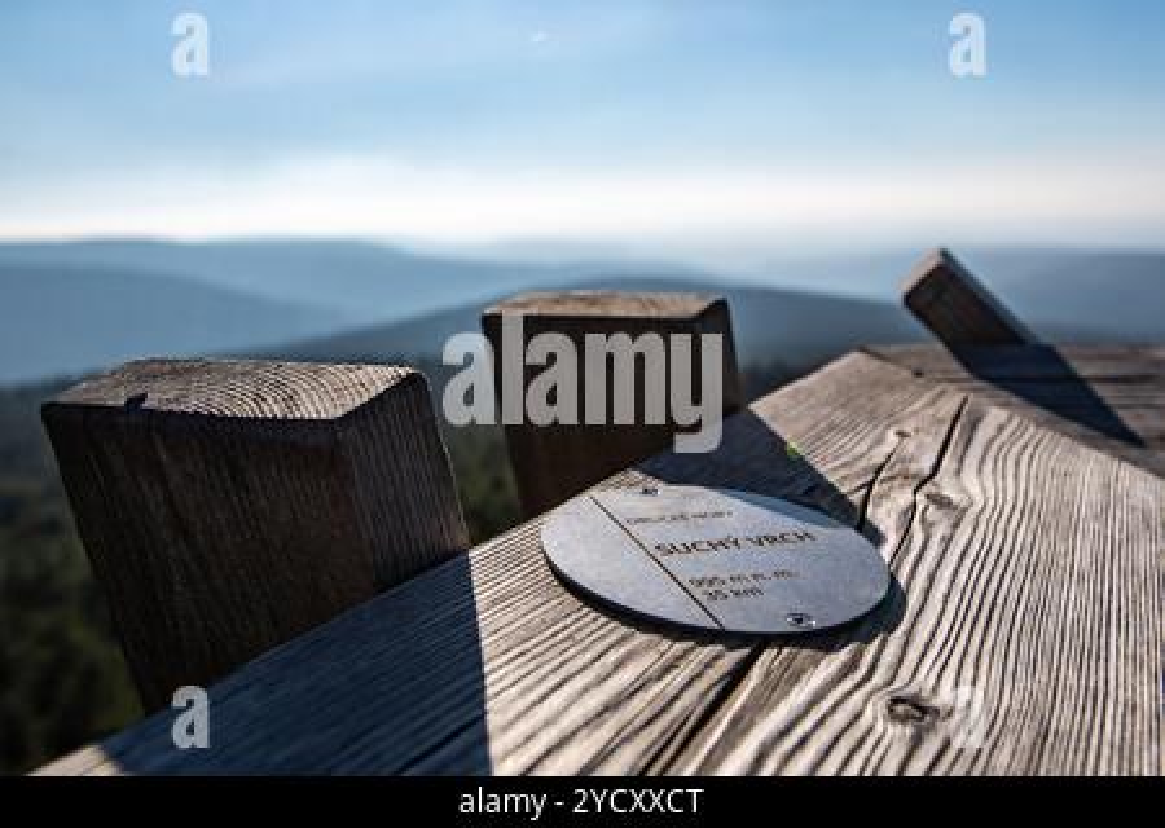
Pixel x=278, y=428 to the round metal plaque near x=715, y=560, how far, in cm? 12.8 centimetres
Estimate the distance from the camera to the round metal plaque. Answer in cm. 42.9 centimetres
Measured from the camera, is pixel x=314, y=689 farther than pixel x=555, y=430? (Y/N) N
How far apart are pixel x=314, y=689 and pixel x=278, y=601 in real space, point to point, in cm? 6.5 centimetres
How far is pixel x=278, y=428 from where the picture was taken, in cm? 38.7 centimetres
How much distance separates the camera from pixel x=278, y=601, in cm? 40.9 centimetres
